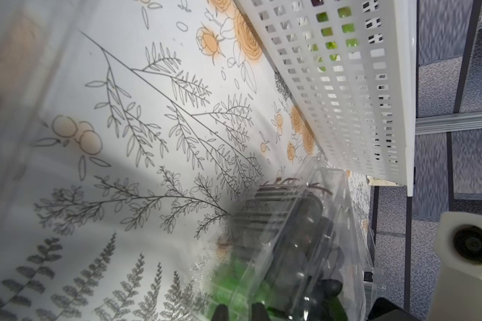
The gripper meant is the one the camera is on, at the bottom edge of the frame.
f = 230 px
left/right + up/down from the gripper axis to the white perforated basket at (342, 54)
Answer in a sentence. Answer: To line the gripper up with the white perforated basket at (342, 54) in its own frame, it should move 0.074 m right and 0.089 m up.
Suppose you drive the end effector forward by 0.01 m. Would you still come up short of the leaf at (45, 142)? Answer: Yes
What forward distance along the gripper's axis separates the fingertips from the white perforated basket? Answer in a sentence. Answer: The white perforated basket lies ahead of the gripper tips, along the gripper axis, by 0.121 m.
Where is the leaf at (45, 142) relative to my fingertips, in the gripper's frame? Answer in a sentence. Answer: The hand-frame displacement from the fingertips to the leaf at (45, 142) is 0.072 m left, 0.061 m up and 0.022 m forward.
